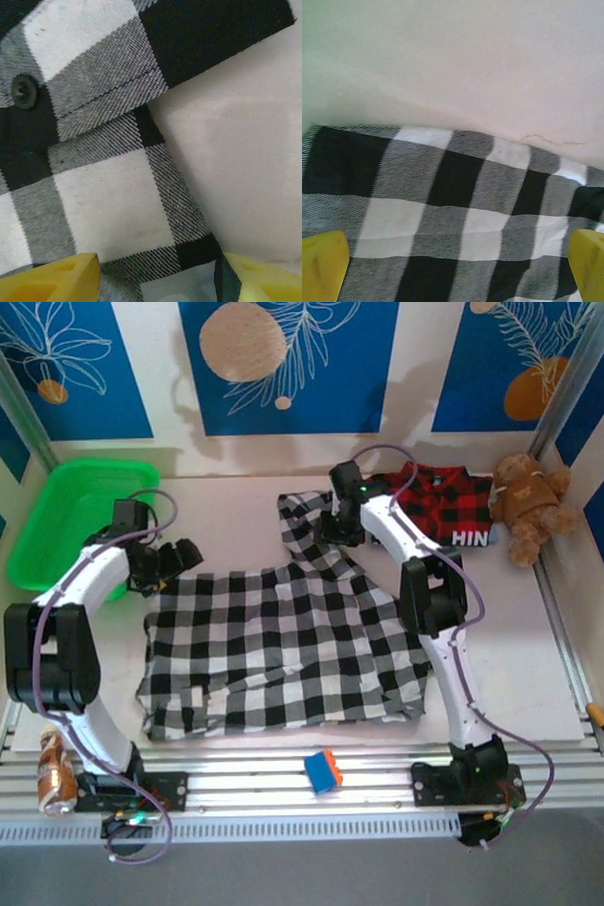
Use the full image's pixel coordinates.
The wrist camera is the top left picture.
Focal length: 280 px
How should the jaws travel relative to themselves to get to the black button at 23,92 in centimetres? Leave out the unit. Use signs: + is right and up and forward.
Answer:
-4.9, +5.3, +3.1
